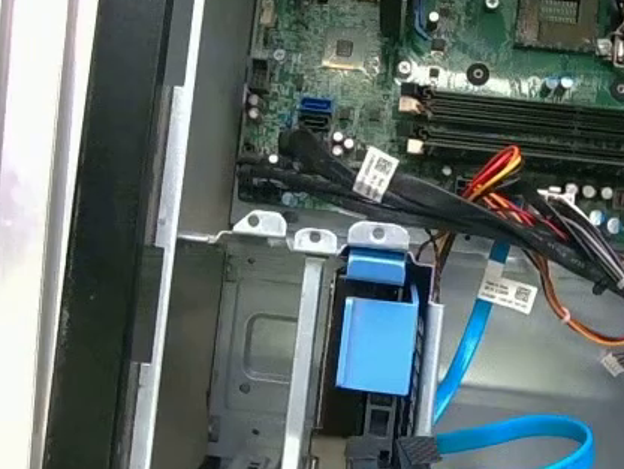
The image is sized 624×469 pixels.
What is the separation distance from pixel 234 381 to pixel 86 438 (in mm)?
171

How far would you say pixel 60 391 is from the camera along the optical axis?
0.522 feet

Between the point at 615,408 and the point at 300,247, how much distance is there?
234 mm

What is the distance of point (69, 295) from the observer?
0.160 metres

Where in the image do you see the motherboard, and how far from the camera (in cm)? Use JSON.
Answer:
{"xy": [548, 5], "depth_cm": 30.1}

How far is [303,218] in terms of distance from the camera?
0.319 meters

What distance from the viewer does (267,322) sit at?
1.072 feet

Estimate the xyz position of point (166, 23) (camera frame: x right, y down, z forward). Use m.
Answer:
(-0.039, -0.056, 0.161)

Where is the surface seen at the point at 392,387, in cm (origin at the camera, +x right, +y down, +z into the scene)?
(2.3, 4.3, 16.8)

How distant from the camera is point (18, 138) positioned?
0.348m

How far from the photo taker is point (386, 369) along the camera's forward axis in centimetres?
16.8

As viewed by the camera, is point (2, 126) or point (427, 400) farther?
point (2, 126)

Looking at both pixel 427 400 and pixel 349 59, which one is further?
pixel 349 59

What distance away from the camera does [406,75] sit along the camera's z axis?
1.009ft

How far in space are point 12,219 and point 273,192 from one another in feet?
0.515

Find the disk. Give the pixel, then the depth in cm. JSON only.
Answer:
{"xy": [376, 342], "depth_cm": 16.8}

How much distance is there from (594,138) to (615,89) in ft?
0.101

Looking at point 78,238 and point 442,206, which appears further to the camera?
point 442,206

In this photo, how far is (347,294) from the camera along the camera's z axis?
0.172m
